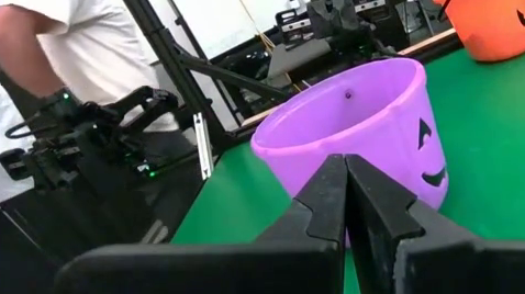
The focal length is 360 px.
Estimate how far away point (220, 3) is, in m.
3.788
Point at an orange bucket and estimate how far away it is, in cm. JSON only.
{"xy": [490, 1], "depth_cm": 52.1}
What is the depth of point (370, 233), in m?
0.076
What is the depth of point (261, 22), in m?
3.802
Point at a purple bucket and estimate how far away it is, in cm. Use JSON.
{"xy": [394, 136], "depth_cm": 27.7}
